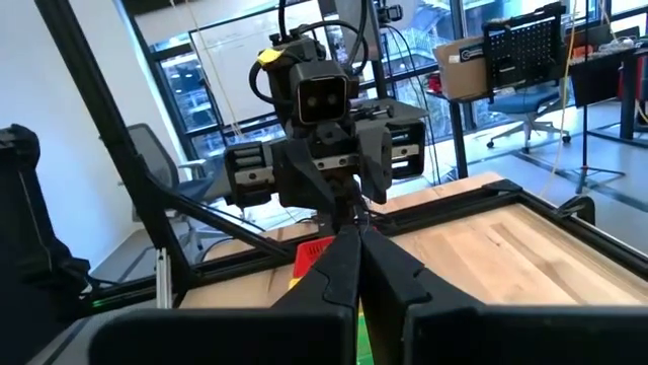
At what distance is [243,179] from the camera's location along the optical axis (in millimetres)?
286

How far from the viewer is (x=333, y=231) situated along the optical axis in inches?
28.12

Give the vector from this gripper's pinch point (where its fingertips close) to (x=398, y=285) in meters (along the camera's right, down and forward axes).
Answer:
(0.003, 0.002, -0.043)

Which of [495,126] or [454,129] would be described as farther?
[495,126]

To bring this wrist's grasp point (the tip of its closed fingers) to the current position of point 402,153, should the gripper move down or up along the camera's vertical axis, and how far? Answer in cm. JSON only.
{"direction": "up", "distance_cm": 4.6}

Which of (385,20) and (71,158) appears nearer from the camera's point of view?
(385,20)

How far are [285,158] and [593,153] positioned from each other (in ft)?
10.63

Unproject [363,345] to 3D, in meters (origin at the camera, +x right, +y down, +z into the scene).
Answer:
(0.043, 0.211, 0.421)

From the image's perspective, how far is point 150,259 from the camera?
2.86 m

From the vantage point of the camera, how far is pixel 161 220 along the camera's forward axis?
2.083ft

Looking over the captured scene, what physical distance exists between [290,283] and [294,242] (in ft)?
0.43

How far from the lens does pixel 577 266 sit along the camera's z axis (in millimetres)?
479

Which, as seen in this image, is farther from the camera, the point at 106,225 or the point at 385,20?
the point at 106,225

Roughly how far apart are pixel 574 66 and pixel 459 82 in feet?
2.60

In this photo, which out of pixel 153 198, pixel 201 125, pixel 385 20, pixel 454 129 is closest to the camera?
pixel 153 198

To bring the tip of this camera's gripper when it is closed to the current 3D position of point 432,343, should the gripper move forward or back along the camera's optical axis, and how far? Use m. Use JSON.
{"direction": "back", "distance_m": 0.062}

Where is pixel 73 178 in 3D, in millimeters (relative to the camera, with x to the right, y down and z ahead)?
(-2196, -25, 2764)

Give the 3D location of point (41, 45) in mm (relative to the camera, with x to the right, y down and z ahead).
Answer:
(-2358, -1111, 2637)

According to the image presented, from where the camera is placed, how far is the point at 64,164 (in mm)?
2687

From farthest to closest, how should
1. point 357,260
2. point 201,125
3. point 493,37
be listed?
point 201,125, point 493,37, point 357,260

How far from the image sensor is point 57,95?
8.948 ft

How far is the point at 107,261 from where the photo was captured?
119.03 inches

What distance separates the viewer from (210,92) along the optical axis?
3.06 meters

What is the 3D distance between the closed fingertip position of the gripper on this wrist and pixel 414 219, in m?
0.62

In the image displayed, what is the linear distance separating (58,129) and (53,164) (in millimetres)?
332

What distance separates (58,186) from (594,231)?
332.2cm

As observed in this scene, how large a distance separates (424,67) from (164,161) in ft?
8.97
